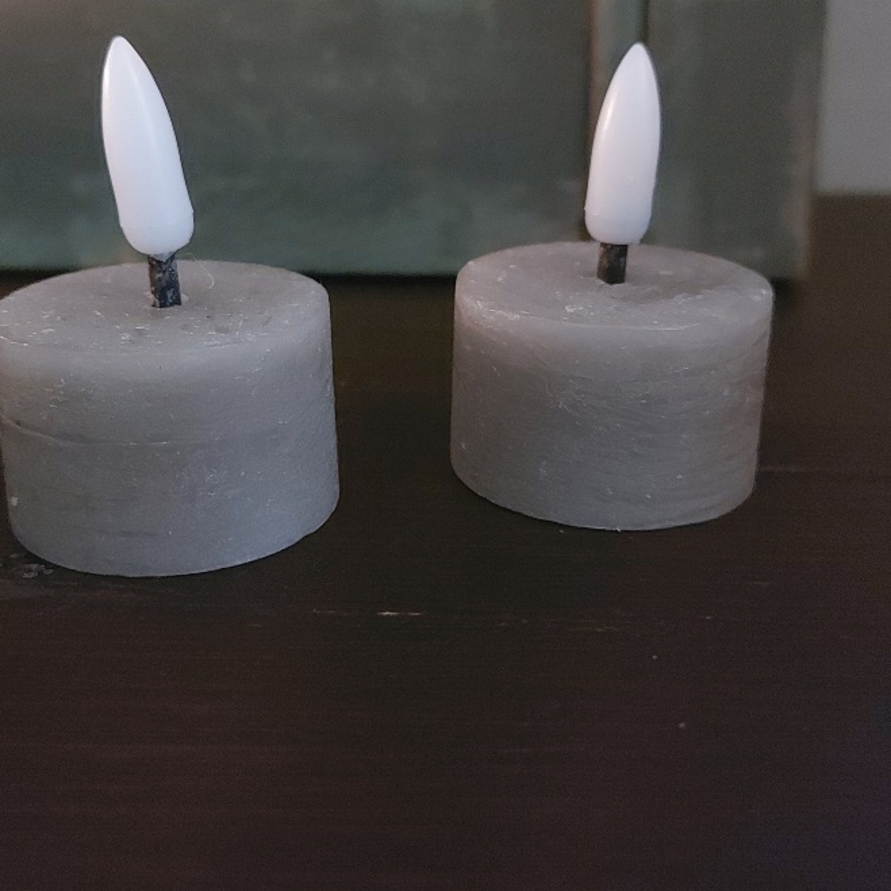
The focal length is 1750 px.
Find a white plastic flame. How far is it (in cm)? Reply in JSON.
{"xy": [142, 156], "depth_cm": 20.0}
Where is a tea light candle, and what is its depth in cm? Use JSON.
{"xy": [162, 383], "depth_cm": 19.7}
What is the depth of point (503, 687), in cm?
18.1
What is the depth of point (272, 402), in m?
0.203
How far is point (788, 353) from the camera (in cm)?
27.4
